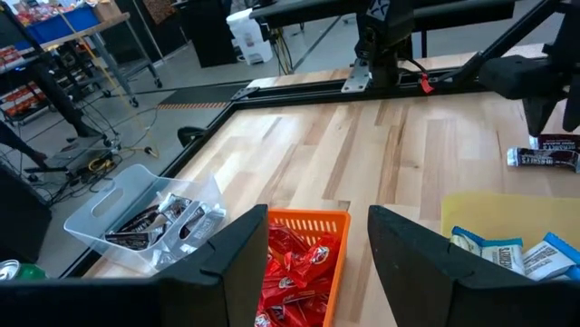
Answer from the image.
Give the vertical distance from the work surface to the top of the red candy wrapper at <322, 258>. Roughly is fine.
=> 5 cm
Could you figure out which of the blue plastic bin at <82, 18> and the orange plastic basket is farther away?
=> the blue plastic bin
